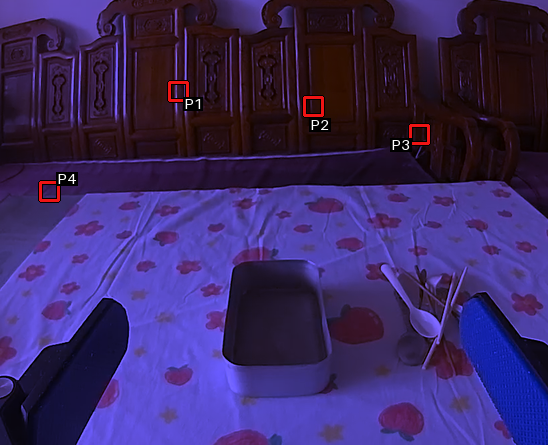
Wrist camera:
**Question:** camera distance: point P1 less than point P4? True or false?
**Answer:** False

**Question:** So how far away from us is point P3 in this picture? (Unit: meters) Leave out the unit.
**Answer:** 1.48

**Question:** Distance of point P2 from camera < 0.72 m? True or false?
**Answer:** False

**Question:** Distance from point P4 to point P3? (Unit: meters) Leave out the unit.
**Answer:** 1.39

